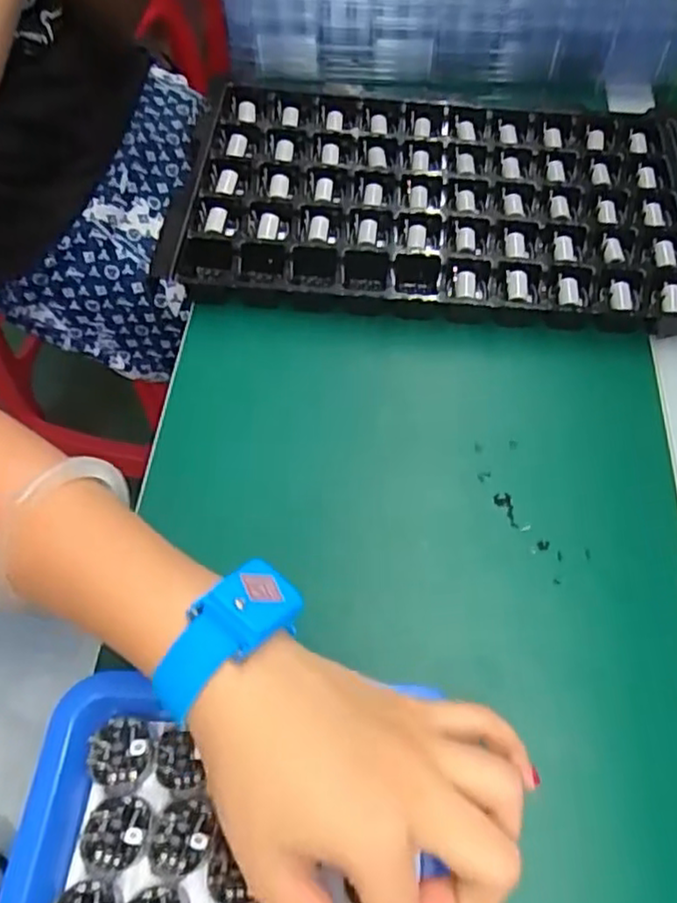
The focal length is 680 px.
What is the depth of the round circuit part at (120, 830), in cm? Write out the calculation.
Endpoints: (114, 797), (114, 873)
True size: about 3.1 cm
Size in pixels = 873 - 797 = 76 px
Depth = focal length * true size / size in pixels = 680 * 3.1 / 76 = 27.7 cm
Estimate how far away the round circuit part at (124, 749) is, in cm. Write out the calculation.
Endpoints: (120, 717), (120, 787)
True size: about 3.0 cm
Size in pixels = 787 - 717 = 70 px
Depth = focal length * true size / size in pixels = 680 * 3.0 / 70 = 29.1 cm
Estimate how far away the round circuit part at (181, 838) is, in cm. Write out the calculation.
Endpoints: (178, 799), (178, 879)
True size: about 3.2 cm
Size in pixels = 879 - 799 = 80 px
Depth = focal length * true size / size in pixels = 680 * 3.2 / 80 = 27.2 cm
